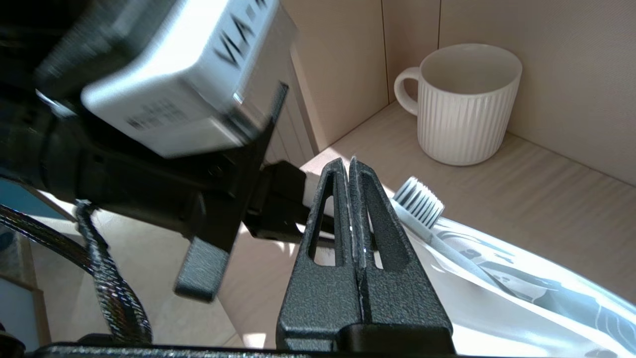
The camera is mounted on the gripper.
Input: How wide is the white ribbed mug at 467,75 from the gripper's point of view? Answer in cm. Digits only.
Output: 12.4
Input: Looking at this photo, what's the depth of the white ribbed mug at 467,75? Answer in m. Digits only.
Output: 0.332
